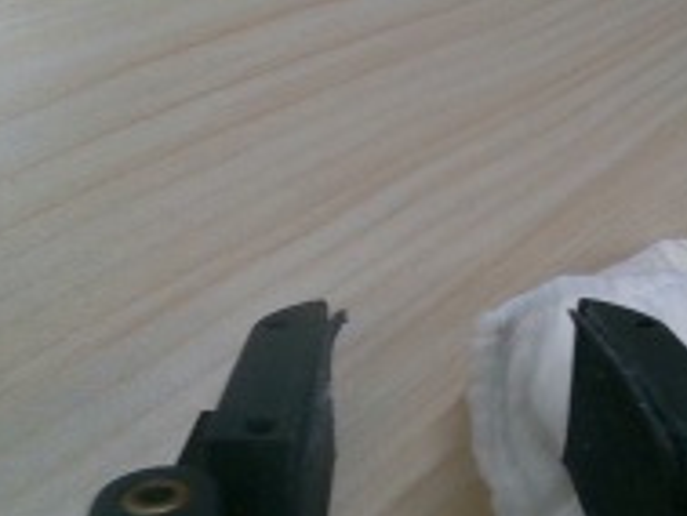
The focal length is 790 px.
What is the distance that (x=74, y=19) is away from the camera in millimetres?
177

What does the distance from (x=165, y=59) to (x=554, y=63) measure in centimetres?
10.3

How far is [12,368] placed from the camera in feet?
0.41

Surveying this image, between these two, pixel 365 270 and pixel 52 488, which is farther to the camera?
pixel 365 270

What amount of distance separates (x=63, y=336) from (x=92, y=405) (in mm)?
14

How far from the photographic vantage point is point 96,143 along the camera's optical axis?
157 mm

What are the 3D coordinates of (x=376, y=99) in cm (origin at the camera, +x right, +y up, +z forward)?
(0.8, 3.6, 18.7)

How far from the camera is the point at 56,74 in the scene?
16.6cm

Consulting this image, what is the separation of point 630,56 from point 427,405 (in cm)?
14.1

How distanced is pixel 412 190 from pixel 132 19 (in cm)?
7.4

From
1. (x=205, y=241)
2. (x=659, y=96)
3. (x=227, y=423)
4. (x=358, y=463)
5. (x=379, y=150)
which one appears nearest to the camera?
(x=227, y=423)

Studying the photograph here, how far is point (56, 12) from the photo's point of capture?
177 millimetres

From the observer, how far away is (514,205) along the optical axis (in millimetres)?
176

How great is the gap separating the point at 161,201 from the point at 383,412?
58 millimetres

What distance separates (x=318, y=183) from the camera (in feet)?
0.54

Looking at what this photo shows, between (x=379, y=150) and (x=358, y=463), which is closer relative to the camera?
(x=358, y=463)

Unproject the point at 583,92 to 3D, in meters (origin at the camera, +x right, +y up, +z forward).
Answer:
(0.064, 0.044, 0.211)

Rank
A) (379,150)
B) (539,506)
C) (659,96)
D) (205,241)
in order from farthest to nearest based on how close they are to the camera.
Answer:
(659,96) → (379,150) → (205,241) → (539,506)

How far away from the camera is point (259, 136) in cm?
17.0

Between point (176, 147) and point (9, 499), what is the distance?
77mm

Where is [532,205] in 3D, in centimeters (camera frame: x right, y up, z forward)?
(4.3, 1.2, 17.8)

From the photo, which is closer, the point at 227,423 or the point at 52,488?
the point at 227,423

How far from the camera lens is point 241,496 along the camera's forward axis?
0.236 ft
